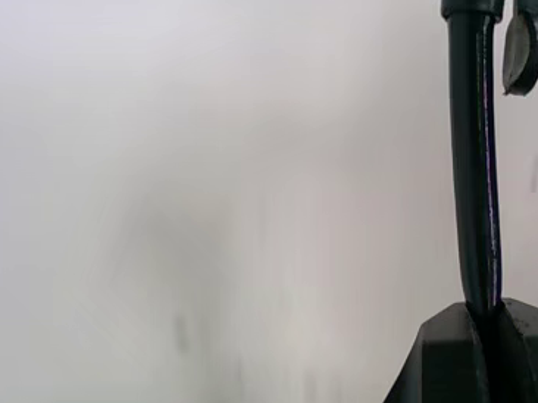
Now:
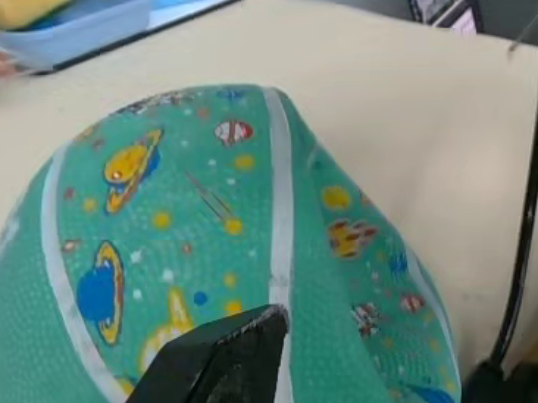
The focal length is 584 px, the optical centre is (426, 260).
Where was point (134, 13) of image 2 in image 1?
out of view
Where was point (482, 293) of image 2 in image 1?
[347, 401]
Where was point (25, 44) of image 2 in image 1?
out of view
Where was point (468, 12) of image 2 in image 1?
out of view
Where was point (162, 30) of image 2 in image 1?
out of view
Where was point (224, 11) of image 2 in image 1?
out of view
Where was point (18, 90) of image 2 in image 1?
out of view
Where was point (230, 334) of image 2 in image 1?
on the gripper
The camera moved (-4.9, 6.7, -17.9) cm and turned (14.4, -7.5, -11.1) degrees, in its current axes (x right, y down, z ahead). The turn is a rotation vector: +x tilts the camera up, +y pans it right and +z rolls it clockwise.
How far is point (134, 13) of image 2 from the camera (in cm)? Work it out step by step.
Same point in image 1: out of view, so can't triangulate
Depth ≈ 59.3 cm
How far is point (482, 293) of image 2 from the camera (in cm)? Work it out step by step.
Same point in image 1: (347, 401)
Lens distortion: small
Without the rotation = (347, 401) rotated by (-14.4, 7.5, 11.1) degrees = (377, 554)
Parallax in y = 554 − 293 = 261 px
Pixels from centre = 554 − 260 = 294 px
Depth = (focal length × move down − pixels from centre × move ahead) / parallax = (584 × 6.7 − 294 × (-17.9)) / 261 = (3912.8 − (-5262.6)) / 261 = 9175.4 / 261 = 35.2 cm
